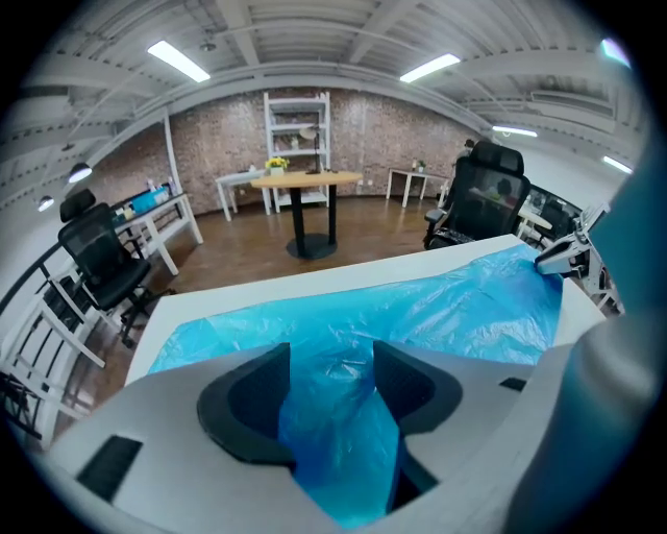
Q: Work out how far pixel 252,123 is from the camera's viewpoint.
A: 7.3 ft
Q: Please tell me the depth of pixel 231,138 as seen from the camera.
A: 7.4 ft
Q: Let me know the depth of pixel 381,281.
A: 0.6 ft
Q: Depth to pixel 275,165, please.
A: 4.5 ft
Q: Pixel 363,187 vs pixel 412,209: is the first one farther from the camera? (yes/no)
A: yes
Q: How far is pixel 205,288 from where the picture was taken?
A: 4.0 ft
Q: Find the real distance, not the image one, between pixel 252,123 and pixel 275,165.
A: 6.8 ft
